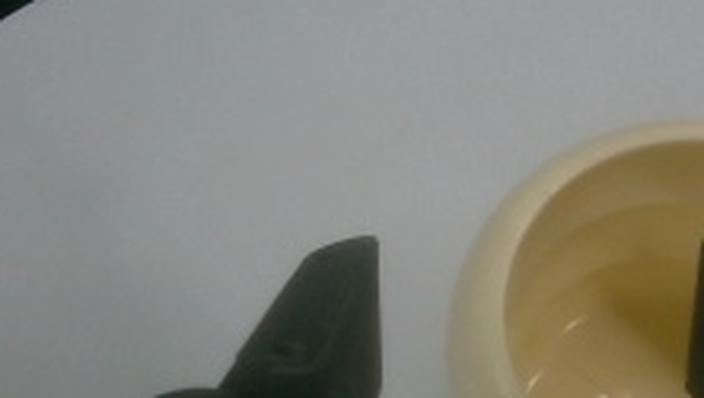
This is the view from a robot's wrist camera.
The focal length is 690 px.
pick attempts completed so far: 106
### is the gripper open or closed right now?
the gripper is open.

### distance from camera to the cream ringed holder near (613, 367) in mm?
212 millimetres

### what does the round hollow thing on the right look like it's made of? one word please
plastic

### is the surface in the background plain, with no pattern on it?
yes, the surface is plain.

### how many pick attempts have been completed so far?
106 pick attempts have been completed so far.

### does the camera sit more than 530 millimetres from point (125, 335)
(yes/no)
no

